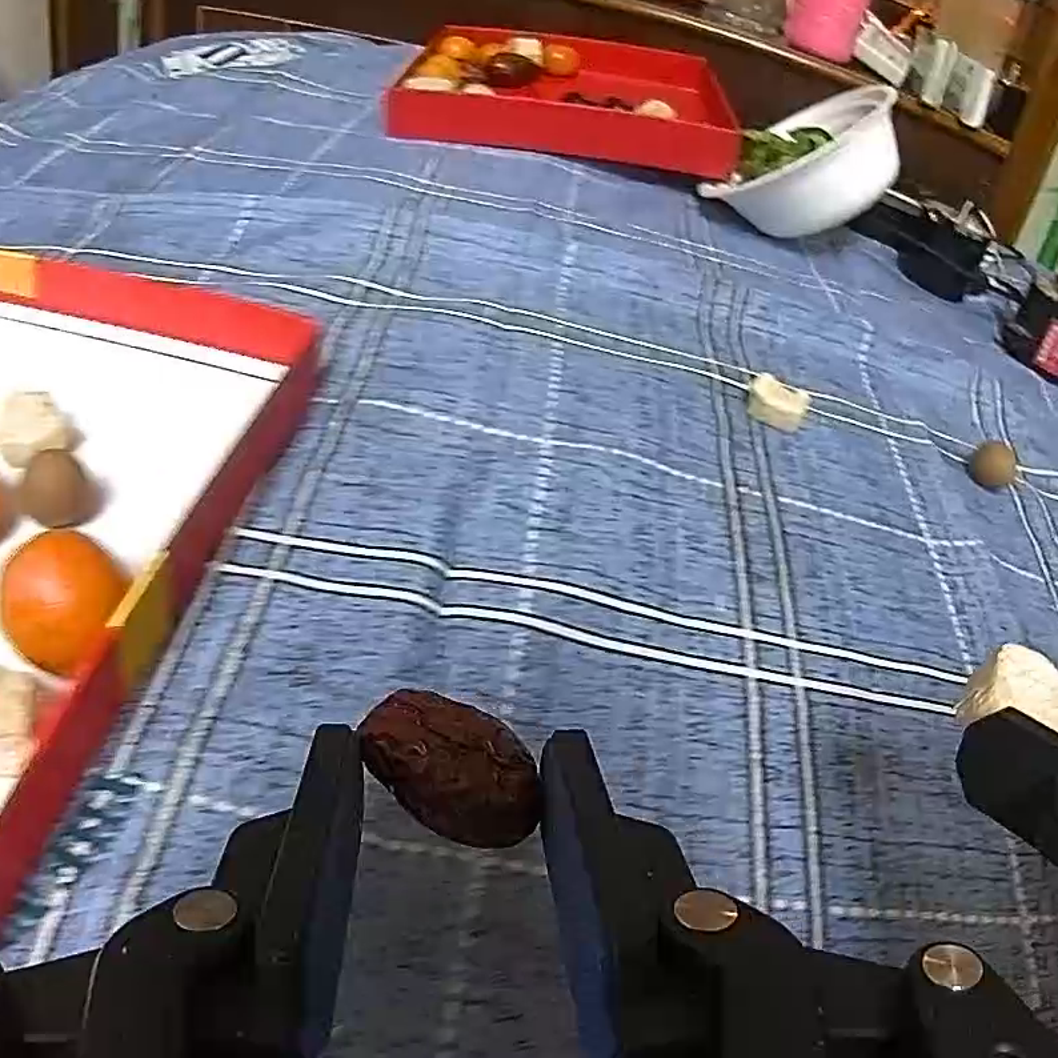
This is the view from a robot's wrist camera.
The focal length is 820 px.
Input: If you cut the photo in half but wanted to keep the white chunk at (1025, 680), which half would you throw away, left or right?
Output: left
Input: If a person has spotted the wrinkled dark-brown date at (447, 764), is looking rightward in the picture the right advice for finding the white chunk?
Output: yes
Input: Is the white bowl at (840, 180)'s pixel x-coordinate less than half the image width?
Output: no
